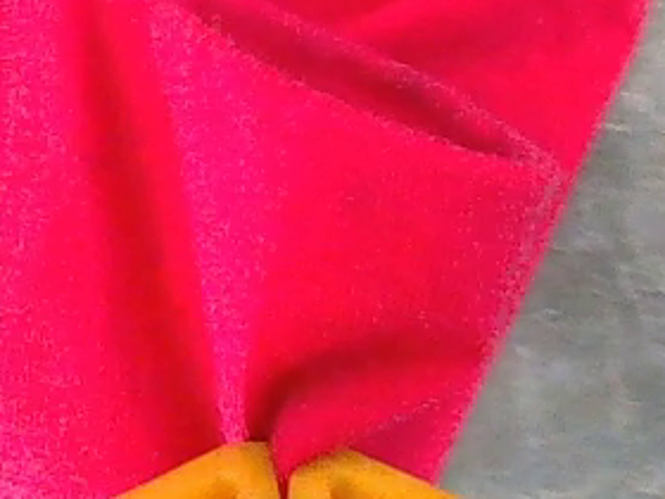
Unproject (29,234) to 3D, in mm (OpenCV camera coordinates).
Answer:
(-46, -2, 139)

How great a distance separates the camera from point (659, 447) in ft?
0.633

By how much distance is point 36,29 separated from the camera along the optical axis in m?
0.136

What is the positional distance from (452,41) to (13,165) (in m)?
0.075

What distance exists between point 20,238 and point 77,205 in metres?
0.011

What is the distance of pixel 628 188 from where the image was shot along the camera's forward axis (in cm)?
18.1

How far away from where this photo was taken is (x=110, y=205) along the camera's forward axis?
0.452 ft

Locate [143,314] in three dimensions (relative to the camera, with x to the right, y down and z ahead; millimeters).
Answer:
(-28, 10, 140)

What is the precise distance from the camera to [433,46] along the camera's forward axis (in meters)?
0.156

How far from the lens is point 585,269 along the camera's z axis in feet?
0.613

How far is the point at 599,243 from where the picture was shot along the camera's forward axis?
0.185m

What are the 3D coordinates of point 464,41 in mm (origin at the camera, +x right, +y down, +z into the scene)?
(22, -36, 157)

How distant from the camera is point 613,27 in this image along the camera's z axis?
166 millimetres

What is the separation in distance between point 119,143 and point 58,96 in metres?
0.012

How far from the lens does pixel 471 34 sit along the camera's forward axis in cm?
15.7
